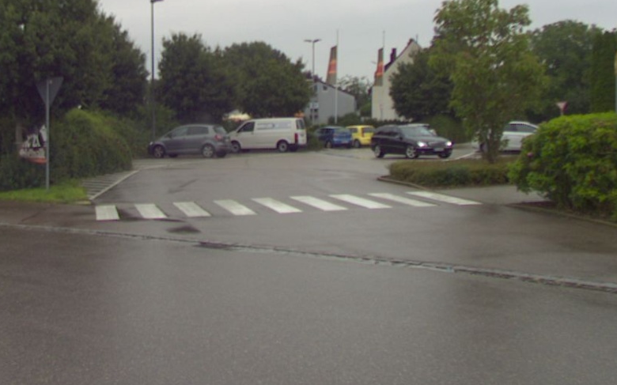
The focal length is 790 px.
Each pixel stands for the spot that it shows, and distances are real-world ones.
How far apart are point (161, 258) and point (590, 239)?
6.82 m

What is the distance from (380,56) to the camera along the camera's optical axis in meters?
78.6

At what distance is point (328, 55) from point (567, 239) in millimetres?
64776

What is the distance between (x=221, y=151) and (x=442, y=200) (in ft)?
72.4

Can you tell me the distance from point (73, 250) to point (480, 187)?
10.2 meters

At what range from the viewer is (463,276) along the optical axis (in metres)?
8.75

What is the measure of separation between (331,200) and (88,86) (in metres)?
7.36

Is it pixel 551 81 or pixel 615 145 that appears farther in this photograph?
pixel 551 81

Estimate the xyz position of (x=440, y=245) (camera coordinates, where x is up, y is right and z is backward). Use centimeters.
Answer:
(-63, 158, -1054)

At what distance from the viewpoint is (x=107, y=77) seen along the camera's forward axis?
19487 mm

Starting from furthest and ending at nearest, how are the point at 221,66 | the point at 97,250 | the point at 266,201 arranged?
the point at 221,66
the point at 266,201
the point at 97,250

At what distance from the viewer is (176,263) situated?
9140mm

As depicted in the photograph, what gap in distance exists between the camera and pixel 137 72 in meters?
41.3

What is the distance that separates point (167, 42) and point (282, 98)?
9.18 metres

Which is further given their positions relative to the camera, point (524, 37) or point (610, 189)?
point (524, 37)

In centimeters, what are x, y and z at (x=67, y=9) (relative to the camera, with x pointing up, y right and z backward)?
(433, -579, -1832)

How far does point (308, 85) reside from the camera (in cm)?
5326

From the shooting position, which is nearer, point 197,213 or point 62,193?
point 197,213

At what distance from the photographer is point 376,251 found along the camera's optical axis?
10125mm

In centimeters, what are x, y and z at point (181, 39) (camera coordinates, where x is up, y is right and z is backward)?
(863, -734, -4529)

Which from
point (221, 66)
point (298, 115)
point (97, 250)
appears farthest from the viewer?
point (298, 115)

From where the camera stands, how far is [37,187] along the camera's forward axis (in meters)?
19.0

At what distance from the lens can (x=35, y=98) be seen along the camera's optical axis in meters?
18.3
